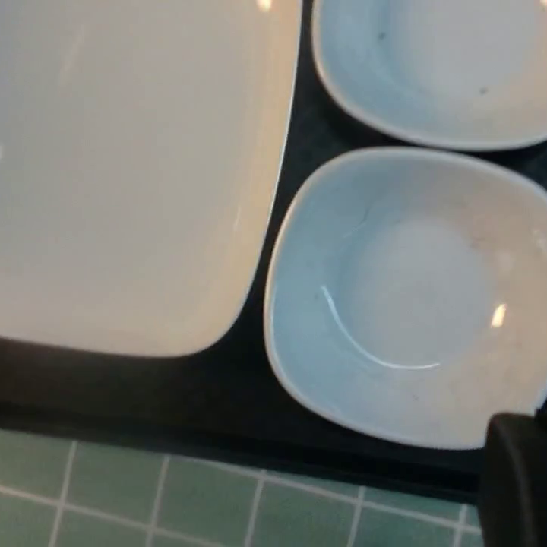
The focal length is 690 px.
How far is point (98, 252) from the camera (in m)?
0.34
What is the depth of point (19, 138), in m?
0.35
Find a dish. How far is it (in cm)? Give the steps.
Position in the image: (420, 316)
Edges: (387, 439), (452, 153)
Apparent size = sqrt((452 - 387)^2 + (439 - 153)^2) = 293 px
Real size ≈ 12.8 cm
Distance = focal length * real size / apparent size = 690 * 12.8 / 293 = 30.1 cm
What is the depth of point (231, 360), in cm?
33.5
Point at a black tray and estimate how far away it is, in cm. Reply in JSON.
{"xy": [200, 405], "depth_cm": 33.6}
